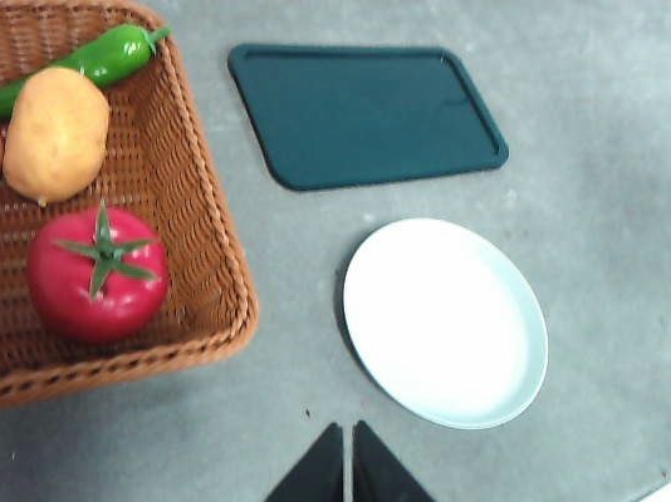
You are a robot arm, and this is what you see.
how far in front of the tool tip is the wicker basket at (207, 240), along the approach
Give it in centimetres. Estimated 26.6 cm.
left or right to line up w/ the potato? Pretty sure it's left.
would 15 cm of forward travel leave the gripper short of the potato
(Y/N) Y.
How much farther forward along the gripper's axis is the tomato than the fingertips, in centimetres? 19.4 cm forward.
